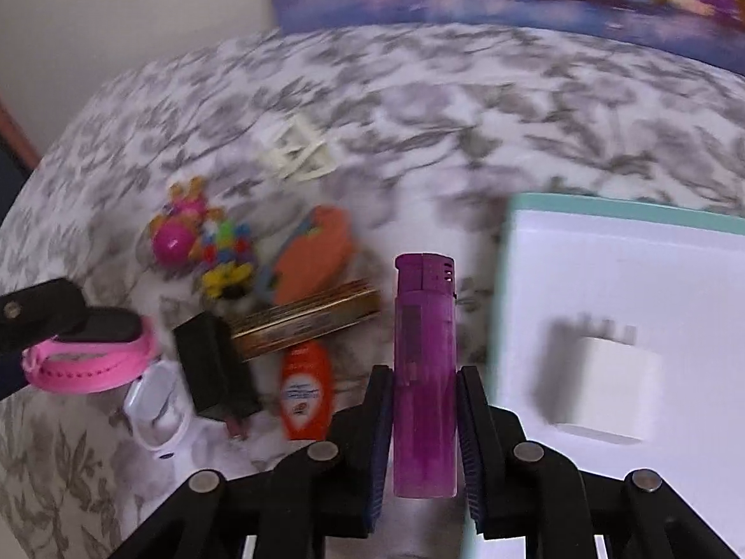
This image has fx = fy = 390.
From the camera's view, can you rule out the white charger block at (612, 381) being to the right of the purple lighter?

no

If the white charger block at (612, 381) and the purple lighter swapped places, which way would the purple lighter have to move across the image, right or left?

right

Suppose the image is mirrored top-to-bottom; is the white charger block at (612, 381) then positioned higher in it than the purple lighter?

yes

